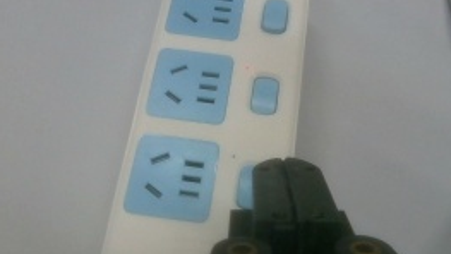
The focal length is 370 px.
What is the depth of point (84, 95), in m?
0.194
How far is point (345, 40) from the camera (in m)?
0.209
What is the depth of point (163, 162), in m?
0.154
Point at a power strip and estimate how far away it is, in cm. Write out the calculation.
Pixel: (216, 117)
Opposite edges: (135, 116), (292, 154)
Span in pixels = sqrt((292 - 135)^2 + (154 - 116)^2) = 162 px
Physical span ≈ 6.9 cm
Distance from the camera = focal length * physical span / span in pixels = 370 * 6.9 / 162 = 15.8 cm
